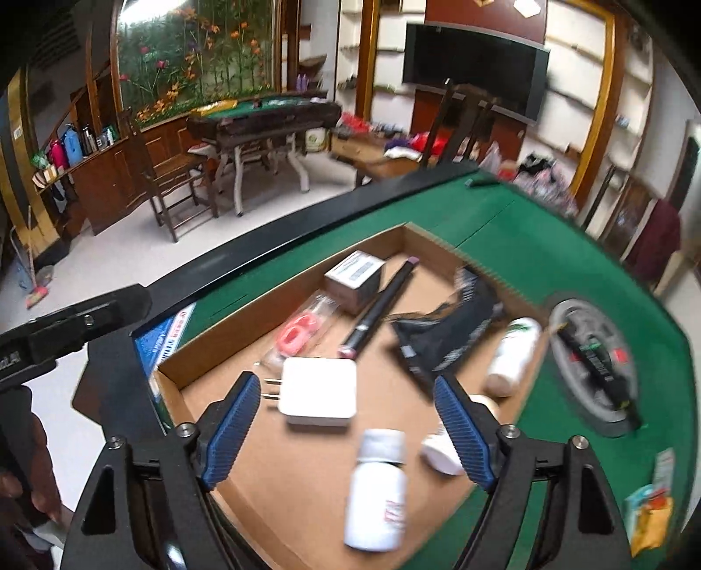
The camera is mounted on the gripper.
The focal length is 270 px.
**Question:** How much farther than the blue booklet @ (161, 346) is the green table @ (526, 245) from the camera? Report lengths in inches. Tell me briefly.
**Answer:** Approximately 6.1 inches.

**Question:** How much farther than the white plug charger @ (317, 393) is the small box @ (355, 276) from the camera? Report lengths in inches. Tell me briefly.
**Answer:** Approximately 2.3 inches.

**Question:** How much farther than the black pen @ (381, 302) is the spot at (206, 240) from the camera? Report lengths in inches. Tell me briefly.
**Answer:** Approximately 51.6 inches.

